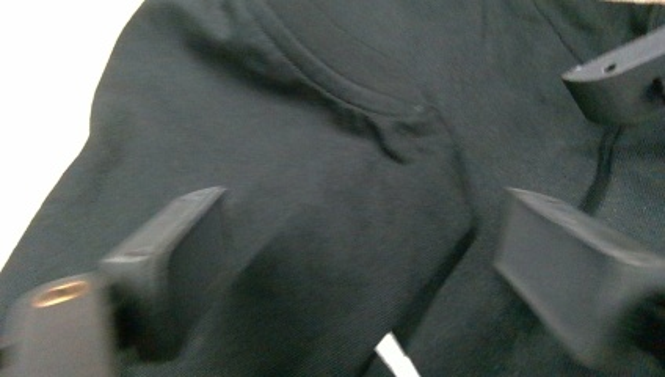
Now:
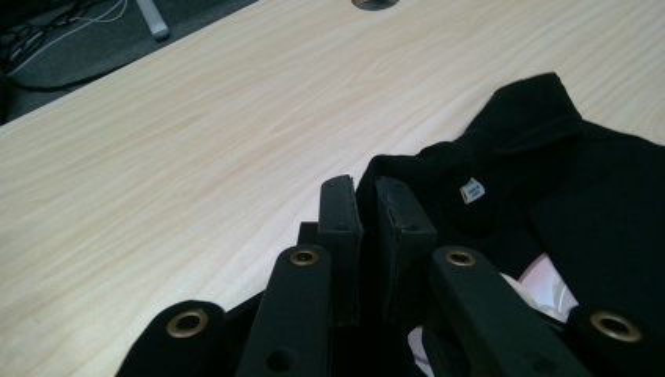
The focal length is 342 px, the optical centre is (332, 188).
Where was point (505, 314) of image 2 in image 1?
on the gripper
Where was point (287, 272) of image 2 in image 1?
on the gripper
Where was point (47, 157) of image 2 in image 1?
out of view
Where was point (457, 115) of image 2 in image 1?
out of view
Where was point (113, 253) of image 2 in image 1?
out of view
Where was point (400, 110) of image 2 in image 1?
out of view
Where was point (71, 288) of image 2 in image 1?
out of view
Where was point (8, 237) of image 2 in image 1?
out of view
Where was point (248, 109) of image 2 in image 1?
out of view
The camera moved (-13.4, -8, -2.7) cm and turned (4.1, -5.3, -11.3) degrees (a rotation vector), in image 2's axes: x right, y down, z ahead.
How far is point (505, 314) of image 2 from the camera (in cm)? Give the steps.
Same point in image 1: it moves with the camera, so can't triangulate
Depth ≈ 5.7 cm
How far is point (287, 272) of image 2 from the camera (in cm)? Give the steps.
Same point in image 1: it moves with the camera, so can't triangulate
Depth ≈ 6.8 cm
